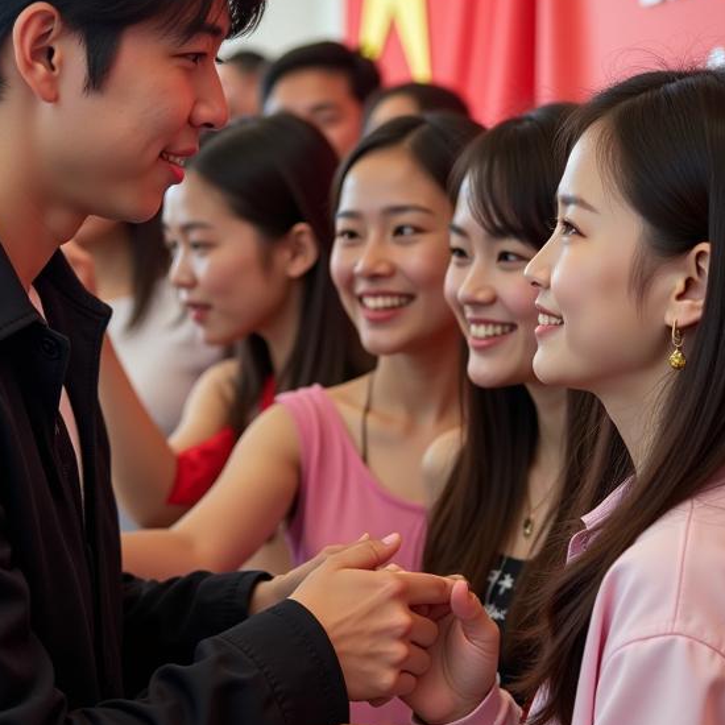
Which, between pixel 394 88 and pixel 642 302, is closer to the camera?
pixel 642 302

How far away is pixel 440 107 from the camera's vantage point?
3.16 m

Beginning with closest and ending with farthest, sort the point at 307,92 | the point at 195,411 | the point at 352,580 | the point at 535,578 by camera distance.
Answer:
the point at 352,580 < the point at 535,578 < the point at 195,411 < the point at 307,92

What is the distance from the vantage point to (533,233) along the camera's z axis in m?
1.79

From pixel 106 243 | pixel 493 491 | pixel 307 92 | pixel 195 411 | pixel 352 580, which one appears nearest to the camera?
pixel 352 580

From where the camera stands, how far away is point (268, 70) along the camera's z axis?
4134 mm

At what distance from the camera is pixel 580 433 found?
5.40 ft

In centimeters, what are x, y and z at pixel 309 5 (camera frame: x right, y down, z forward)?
(-44, -292, 1195)

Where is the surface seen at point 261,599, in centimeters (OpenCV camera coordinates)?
(-10, 25, 153)

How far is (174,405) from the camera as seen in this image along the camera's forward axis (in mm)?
2959

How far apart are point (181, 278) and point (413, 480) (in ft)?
2.31

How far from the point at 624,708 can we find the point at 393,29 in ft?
14.2

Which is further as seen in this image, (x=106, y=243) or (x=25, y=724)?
(x=106, y=243)

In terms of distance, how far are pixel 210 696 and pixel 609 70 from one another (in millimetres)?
2507

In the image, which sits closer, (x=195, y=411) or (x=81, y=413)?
(x=81, y=413)

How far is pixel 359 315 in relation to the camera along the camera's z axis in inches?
84.2

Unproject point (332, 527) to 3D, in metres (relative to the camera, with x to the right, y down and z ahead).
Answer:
(-0.04, 0.22, 1.99)

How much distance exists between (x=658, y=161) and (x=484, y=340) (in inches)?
25.3

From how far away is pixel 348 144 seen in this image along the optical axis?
396cm

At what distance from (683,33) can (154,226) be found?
1162mm

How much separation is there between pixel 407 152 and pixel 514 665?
839mm

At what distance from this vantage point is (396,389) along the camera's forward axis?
213 centimetres

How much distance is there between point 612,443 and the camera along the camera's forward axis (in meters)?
1.40
